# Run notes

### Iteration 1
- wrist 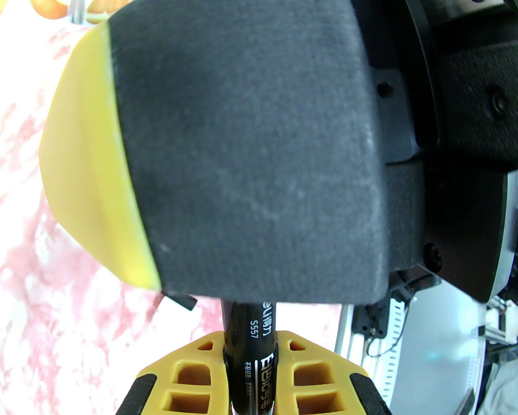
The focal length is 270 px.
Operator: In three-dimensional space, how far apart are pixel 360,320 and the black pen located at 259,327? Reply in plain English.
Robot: The estimated distance from the black pen located at 259,327 to pixel 360,320 is 331 mm.

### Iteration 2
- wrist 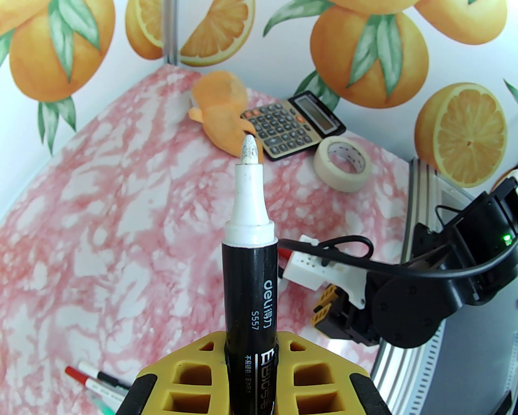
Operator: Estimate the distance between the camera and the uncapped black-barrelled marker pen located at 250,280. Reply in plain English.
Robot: The distance between the lens and the uncapped black-barrelled marker pen located at 250,280 is 66 mm.
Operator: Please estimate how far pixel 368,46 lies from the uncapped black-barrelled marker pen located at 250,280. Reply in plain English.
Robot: The 3D distance between pixel 368,46 and the uncapped black-barrelled marker pen located at 250,280 comes to 584 mm.
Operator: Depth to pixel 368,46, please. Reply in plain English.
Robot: The z-distance from the camera to pixel 368,46 is 456 mm.
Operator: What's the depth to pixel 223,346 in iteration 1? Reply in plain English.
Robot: From the lens, pixel 223,346 in iteration 1 is about 75 mm away.
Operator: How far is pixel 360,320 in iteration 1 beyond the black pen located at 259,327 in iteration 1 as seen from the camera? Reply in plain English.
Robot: Pixel 360,320 in iteration 1 is farther from the camera than the black pen located at 259,327 in iteration 1 by 268 mm.
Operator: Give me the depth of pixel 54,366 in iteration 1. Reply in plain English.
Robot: The depth of pixel 54,366 in iteration 1 is 178 mm.
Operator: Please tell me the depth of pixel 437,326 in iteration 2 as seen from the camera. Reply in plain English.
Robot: Along the camera's viewing axis, pixel 437,326 in iteration 2 is 131 mm out.
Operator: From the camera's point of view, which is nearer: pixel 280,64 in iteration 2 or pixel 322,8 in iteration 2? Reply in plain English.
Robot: When pixel 280,64 in iteration 2 and pixel 322,8 in iteration 2 are compared by distance to the camera, the closer is pixel 322,8 in iteration 2.
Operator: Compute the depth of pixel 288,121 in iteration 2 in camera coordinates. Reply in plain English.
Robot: From where the picture was taken, pixel 288,121 in iteration 2 is about 545 mm away.
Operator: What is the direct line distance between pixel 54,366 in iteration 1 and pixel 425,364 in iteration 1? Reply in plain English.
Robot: distance from pixel 54,366 in iteration 1 to pixel 425,364 in iteration 1 is roughly 556 mm
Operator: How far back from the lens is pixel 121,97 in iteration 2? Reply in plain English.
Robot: Looking through the camera, pixel 121,97 in iteration 2 is about 560 mm away.
